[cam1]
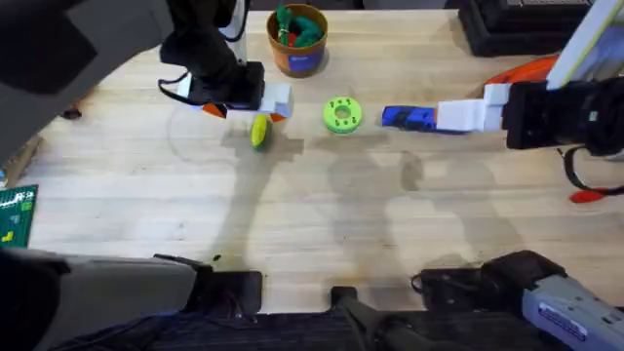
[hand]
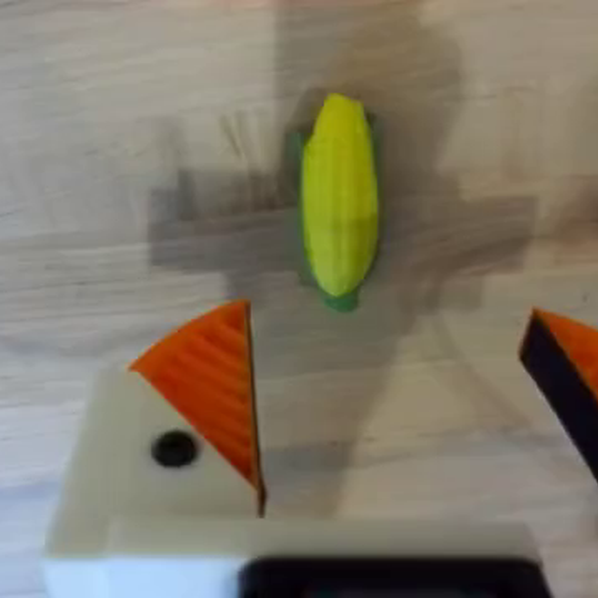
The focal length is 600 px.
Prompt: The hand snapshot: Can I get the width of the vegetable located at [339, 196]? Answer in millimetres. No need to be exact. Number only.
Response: 34

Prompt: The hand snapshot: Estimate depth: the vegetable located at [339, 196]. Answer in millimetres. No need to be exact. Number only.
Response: 252

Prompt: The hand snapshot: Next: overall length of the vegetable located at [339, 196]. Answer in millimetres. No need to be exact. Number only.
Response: 93

